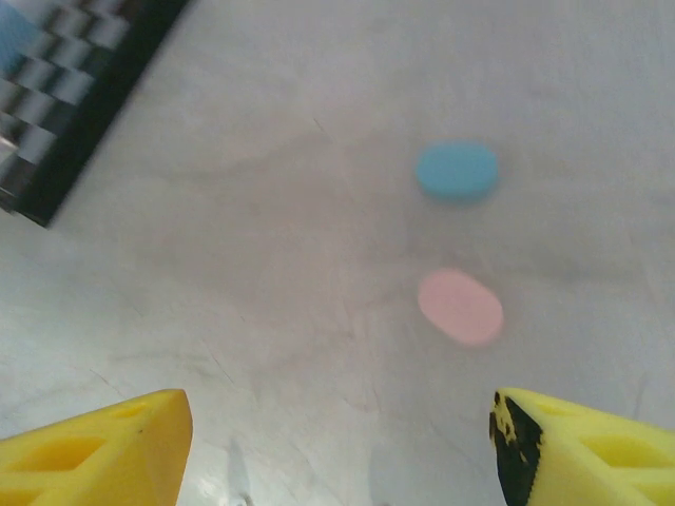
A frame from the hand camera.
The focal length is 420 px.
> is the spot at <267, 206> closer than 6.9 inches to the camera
No.
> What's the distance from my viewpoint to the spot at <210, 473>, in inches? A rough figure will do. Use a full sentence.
From where the picture was taken, the spot at <210, 473> is about 13 inches away.
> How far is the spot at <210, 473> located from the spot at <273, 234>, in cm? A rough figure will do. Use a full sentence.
The direct distance between the spot at <210, 473> and the spot at <273, 234> works out to 20 centimeters.
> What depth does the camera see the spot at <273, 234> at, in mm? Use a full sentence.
The camera sees the spot at <273, 234> at a depth of 371 millimeters.
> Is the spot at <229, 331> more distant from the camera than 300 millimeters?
Yes.
